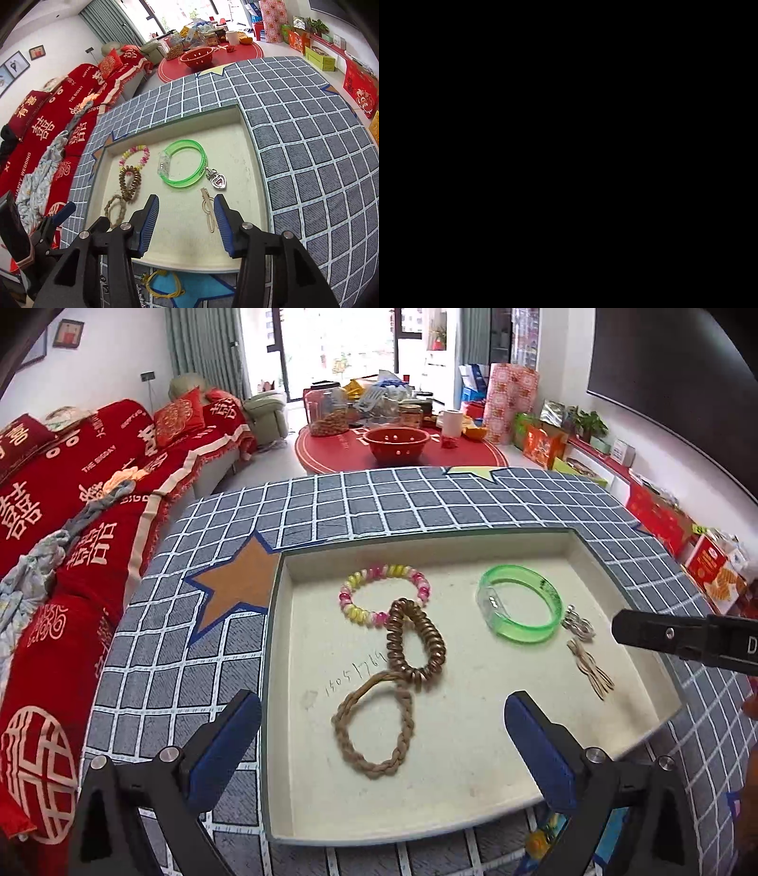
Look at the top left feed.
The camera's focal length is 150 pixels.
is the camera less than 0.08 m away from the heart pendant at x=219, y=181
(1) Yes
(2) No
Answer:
2
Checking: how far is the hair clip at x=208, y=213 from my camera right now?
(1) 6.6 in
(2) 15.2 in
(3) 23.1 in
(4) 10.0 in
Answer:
1
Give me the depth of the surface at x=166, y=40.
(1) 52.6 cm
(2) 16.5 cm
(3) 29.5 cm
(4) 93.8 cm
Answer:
4
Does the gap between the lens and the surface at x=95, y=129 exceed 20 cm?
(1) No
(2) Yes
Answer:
2
